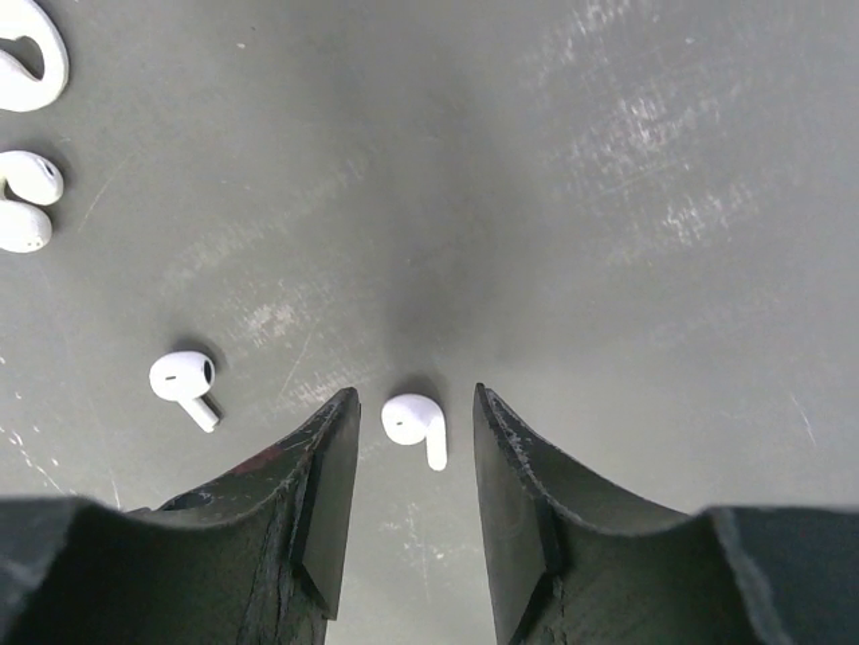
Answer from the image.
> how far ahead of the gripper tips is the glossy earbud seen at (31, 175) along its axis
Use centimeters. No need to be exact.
Around 4 cm
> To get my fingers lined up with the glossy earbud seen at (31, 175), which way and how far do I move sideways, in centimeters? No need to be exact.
Left 10 cm
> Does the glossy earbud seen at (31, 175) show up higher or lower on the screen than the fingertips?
Higher
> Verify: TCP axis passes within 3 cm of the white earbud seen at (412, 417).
Yes
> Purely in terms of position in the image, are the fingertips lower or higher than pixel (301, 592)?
Higher
